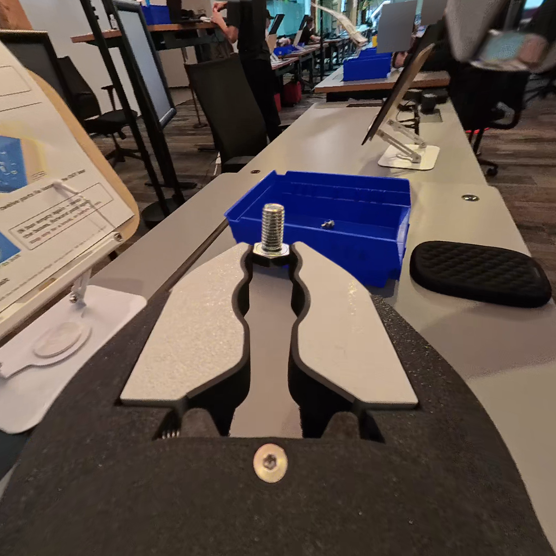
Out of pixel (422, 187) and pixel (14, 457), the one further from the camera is pixel (422, 187).
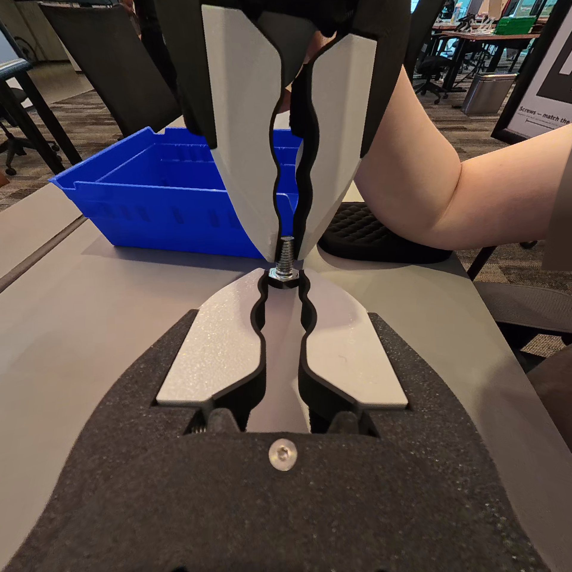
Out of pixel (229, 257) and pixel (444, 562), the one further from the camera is pixel (229, 257).
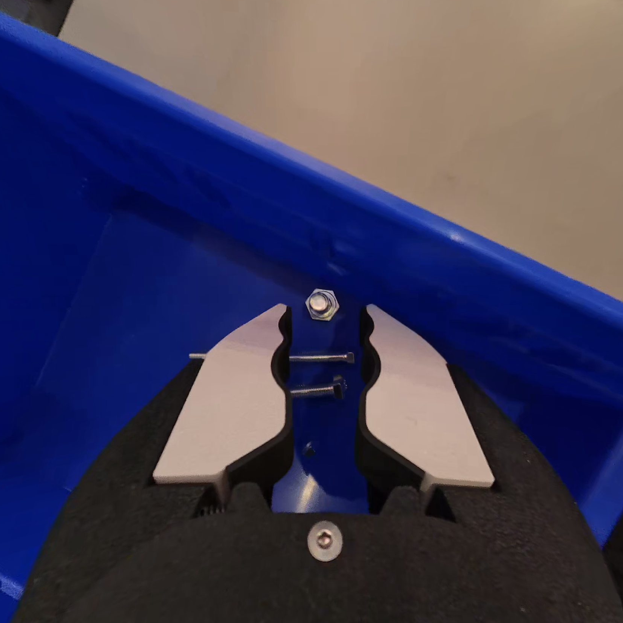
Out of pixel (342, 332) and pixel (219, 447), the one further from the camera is pixel (342, 332).
